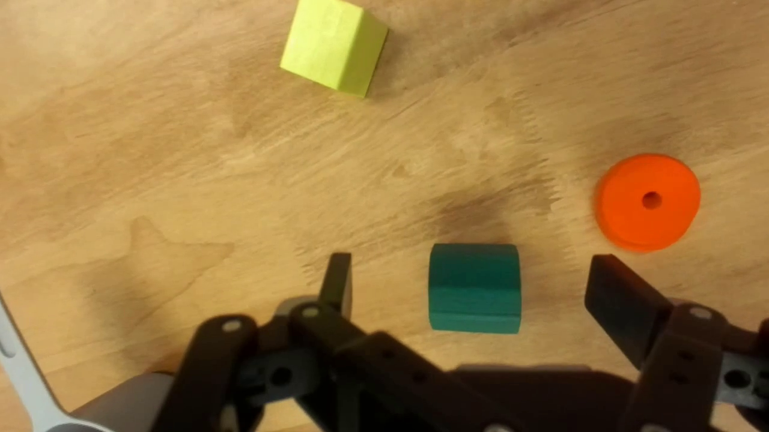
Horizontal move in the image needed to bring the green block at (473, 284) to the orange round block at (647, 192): right.
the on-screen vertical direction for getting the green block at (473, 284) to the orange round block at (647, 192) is up
